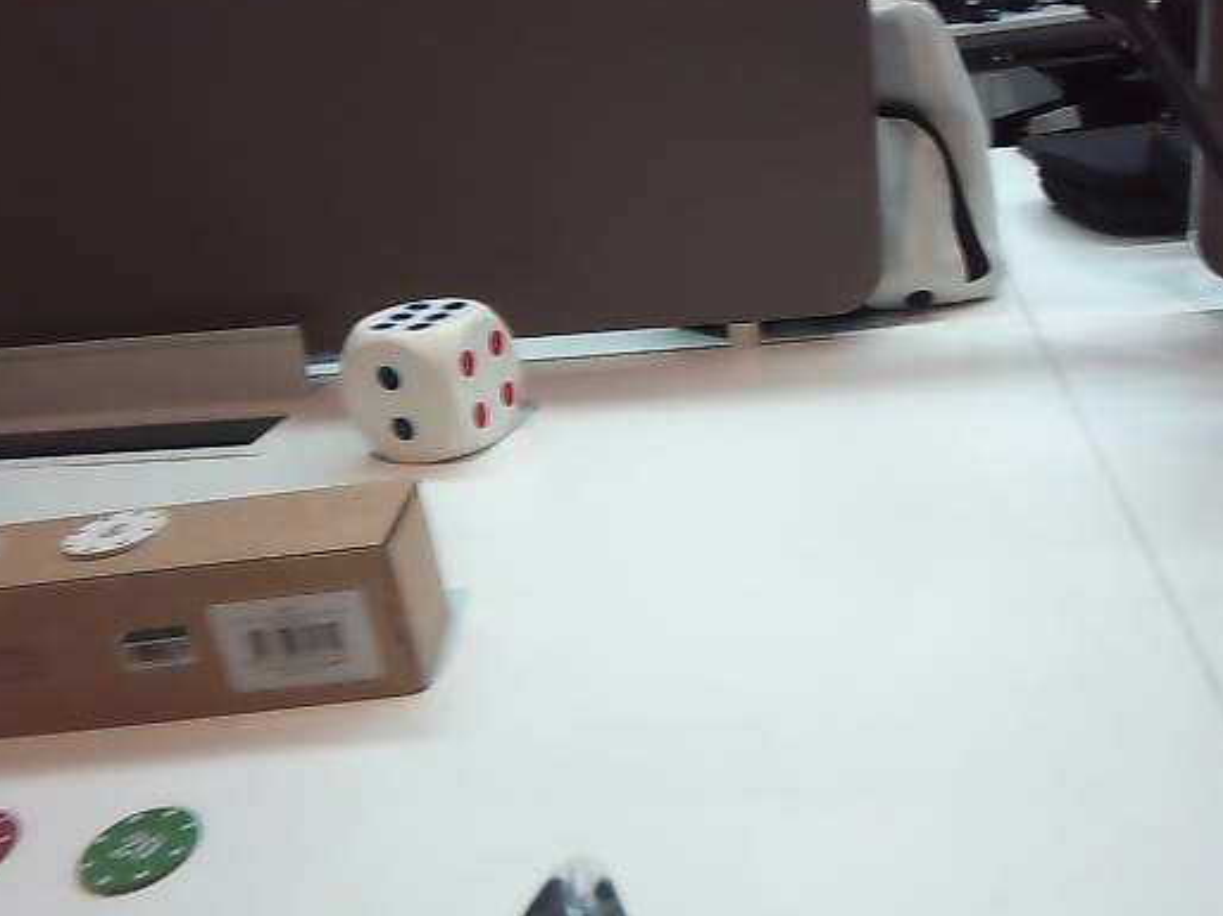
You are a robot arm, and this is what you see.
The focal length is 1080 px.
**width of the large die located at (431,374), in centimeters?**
Somewhere near 10.6 cm.

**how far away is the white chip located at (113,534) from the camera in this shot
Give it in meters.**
About 0.443 m.

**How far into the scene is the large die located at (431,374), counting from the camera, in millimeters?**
Close to 627 mm.

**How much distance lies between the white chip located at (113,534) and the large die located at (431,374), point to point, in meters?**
They're about 0.219 m apart.

